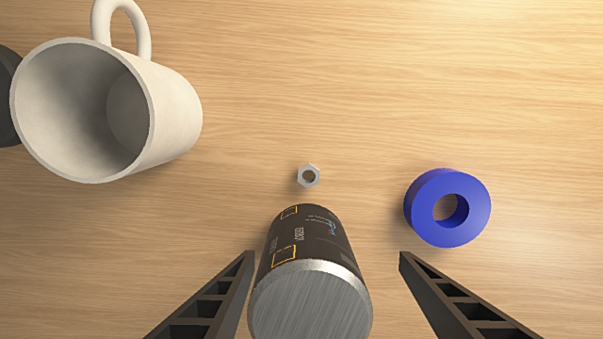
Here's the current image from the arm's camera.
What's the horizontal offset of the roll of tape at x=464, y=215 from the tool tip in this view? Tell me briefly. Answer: About 13 centimeters right.
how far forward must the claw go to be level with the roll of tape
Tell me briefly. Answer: About 13 centimeters along the axis.
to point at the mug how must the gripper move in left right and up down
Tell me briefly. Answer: Translate 18 centimeters left and 7 centimeters up.
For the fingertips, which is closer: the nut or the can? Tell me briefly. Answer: The can is nearer.
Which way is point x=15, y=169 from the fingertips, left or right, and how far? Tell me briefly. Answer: Probably 27 centimeters left.
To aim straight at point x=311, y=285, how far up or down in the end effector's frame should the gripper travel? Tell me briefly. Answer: 3 centimeters down in the tool frame.
